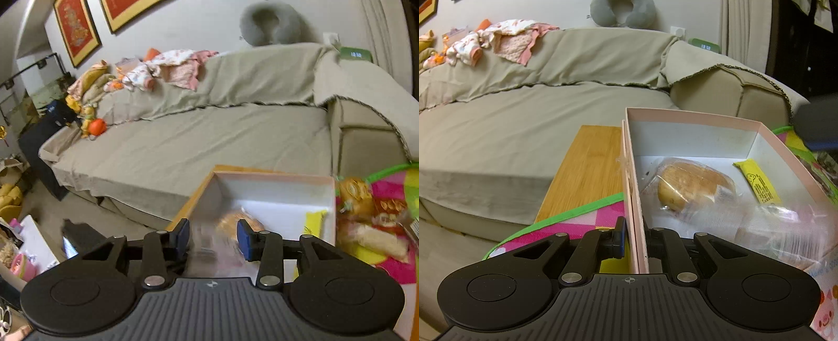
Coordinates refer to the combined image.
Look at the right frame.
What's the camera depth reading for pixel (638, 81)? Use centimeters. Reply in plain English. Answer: It's roughly 80.1 centimeters from the lens.
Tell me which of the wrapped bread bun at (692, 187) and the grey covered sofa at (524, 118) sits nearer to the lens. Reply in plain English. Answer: Looks like the wrapped bread bun.
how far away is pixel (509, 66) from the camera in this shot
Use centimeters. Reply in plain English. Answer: About 71.3 centimeters.
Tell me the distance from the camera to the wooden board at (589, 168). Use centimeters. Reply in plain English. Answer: Roughly 24.5 centimeters from the viewpoint.
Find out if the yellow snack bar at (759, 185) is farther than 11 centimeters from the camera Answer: yes
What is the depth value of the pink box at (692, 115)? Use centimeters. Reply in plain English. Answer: I'd estimate 21.0 centimeters.
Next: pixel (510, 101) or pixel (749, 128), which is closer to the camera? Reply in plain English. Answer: Pixel (749, 128), it seems.
